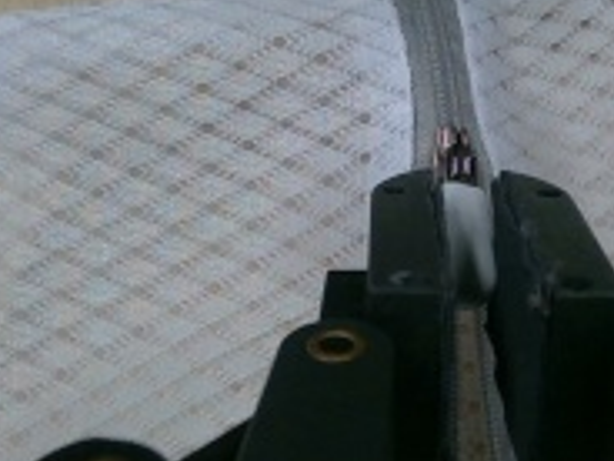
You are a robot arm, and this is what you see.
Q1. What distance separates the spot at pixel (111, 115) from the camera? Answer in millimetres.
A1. around 155 mm

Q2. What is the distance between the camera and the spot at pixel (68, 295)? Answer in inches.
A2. around 5.6 in

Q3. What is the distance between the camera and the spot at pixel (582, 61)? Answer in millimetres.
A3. around 146 mm

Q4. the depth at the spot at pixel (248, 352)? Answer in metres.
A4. around 0.134 m

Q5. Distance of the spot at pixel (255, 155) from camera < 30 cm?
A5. yes

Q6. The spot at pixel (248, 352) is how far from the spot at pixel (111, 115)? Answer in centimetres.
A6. around 5.9 cm

